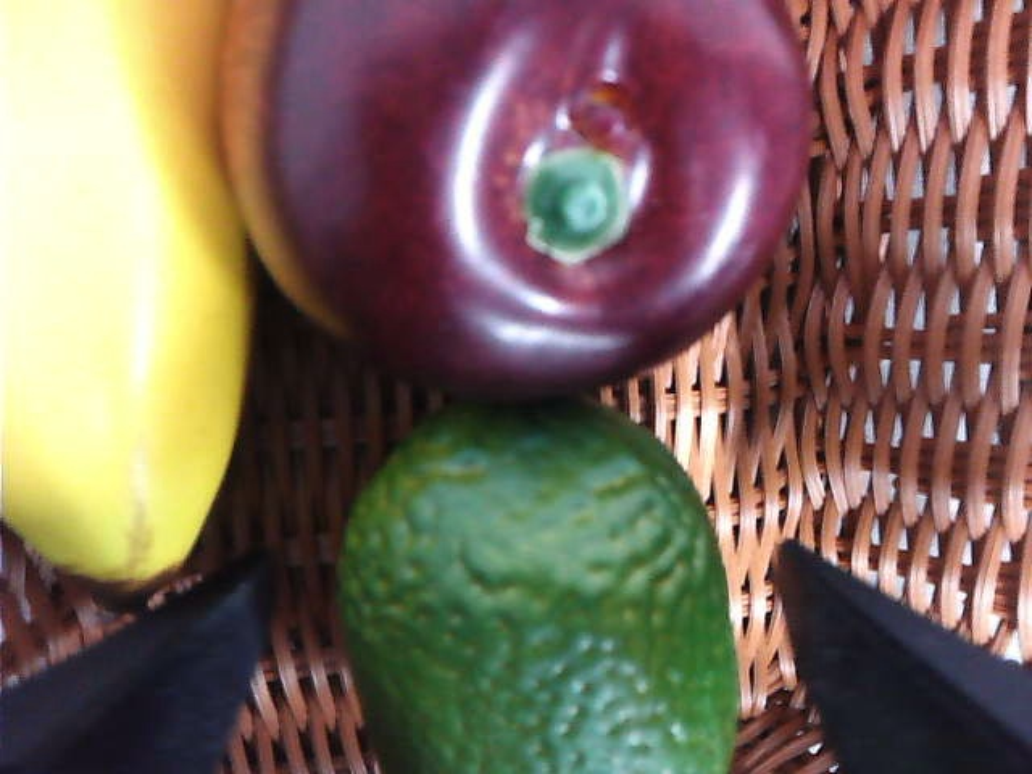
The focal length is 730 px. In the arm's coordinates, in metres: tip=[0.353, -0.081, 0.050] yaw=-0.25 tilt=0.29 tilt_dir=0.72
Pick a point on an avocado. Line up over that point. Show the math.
Avocado: at (542, 597)
Going straight down, the gripper lands at: (533, 563)
Gap right in the image: about -0.004 m
Gap up in the image: about 0.009 m, ignoring height (the point only appears below the landing spot because of the viewpoint)
Image right, in the arm's axes = (cos(yaw), sin(yaw)) = (cos(-0.25), sin(-0.25)) = (0.969, -0.247)
Image up, in the arm's axes = (-sin(yaw), cos(yaw)) = (0.247, 0.969)
Move = gap right * image right + gap up * image up = -0.004 * (0.969, -0.247) + 0.009 * (0.247, 0.969) = (-0.002, 0.010) m
Goal = tip + move = (0.353, -0.081) + (-0.002, 0.010) = (0.351, -0.071) m
Distance to move = sqrt((-0.002)^2 + 0.010^2) = 0.010 m
Lined up before moving (within 0.02 m)? 0.010 < 0.02, so yes
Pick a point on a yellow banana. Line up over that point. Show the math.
Yellow banana: at (115, 274)
Going straight down, the gripper lands at: (533, 563)
Gap right in the image: about -0.055 m
Gap up in the image: about 0.048 m
Image right, in the arm's axes = (cos(yaw), sin(yaw)) = (cos(-0.25), sin(-0.25)) = (0.969, -0.247)
Image up, in the arm's axes = (-sin(yaw), cos(yaw)) = (0.247, 0.969)
Move = gap right * image right + gap up * image up = -0.055 * (0.969, -0.247) + 0.048 * (0.247, 0.969) = (-0.041, 0.060) m
Goal = tip + move = (0.353, -0.081) + (-0.041, 0.060) = (0.312, -0.021) m
Distance to move = sqrt((-0.041)^2 + 0.060^2) = 0.073 m
Lined up before moving (within 0.02 m)? 0.073 >= 0.02, so no
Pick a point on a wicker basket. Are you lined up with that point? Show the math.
Wicker basket: at (903, 323)
Going straight down, the gripper lands at: (533, 563)
Gap right in the image: about 0.067 m
Gap up in the image: about 0.040 m
Image right, in the arm's axes = (cos(yaw), sin(yaw)) = (cos(-0.25), sin(-0.25)) = (0.969, -0.247)
Image up, in the arm's axes = (-sin(yaw), cos(yaw)) = (0.247, 0.969)
Move = gap right * image right + gap up * image up = 0.067 * (0.969, -0.247) + 0.040 * (0.247, 0.969) = (0.075, 0.022) m
Goal = tip + move = (0.353, -0.081) + (0.075, 0.022) = (0.428, -0.059) m
Distance to move = sqrt(0.075^2 + 0.022^2) = 0.078 m
Lined up (within 0.02 m)? 0.078 >= 0.02, so no
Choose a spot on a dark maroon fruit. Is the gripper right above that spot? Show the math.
Dark maroon fruit: at (532, 179)
Going straight down, the gripper lands at: (533, 563)
Gap right in the image: about -0.006 m
Gap up in the image: about 0.057 m
Image right, in the arm's axes = (cos(yaw), sin(yaw)) = (cos(-0.25), sin(-0.25)) = (0.969, -0.247)
Image up, in the arm's axes = (-sin(yaw), cos(yaw)) = (0.247, 0.969)
Move = gap right * image right + gap up * image up = -0.006 * (0.969, -0.247) + 0.057 * (0.247, 0.969) = (0.008, 0.057) m
Goal = tip + move = (0.353, -0.081) + (0.008, 0.057) = (0.361, -0.024) m
Distance to move = sqrt(0.008^2 + 0.057^2) = 0.058 m
Lined up (within 0.02 m)? 0.058 >= 0.02, so no
